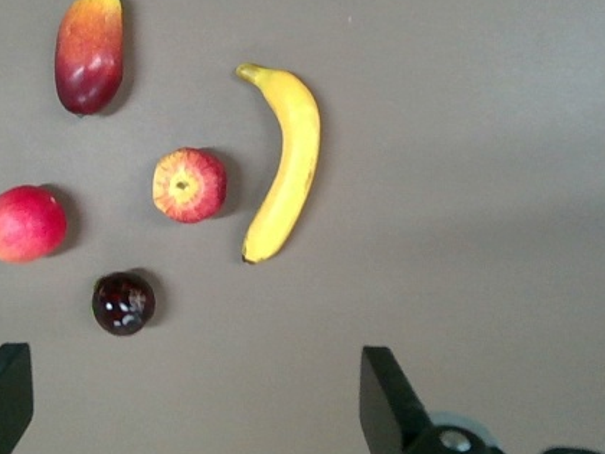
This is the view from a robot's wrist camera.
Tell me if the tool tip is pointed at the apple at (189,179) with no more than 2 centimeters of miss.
no

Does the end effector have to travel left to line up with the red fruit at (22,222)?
yes

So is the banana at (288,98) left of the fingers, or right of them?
right

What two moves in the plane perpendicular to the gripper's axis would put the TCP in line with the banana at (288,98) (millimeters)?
63 millimeters right, 90 millimeters up

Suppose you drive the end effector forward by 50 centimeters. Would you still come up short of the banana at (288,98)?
no

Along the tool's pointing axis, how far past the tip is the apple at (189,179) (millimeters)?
339 millimeters

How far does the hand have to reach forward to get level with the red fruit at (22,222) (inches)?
14.2 inches

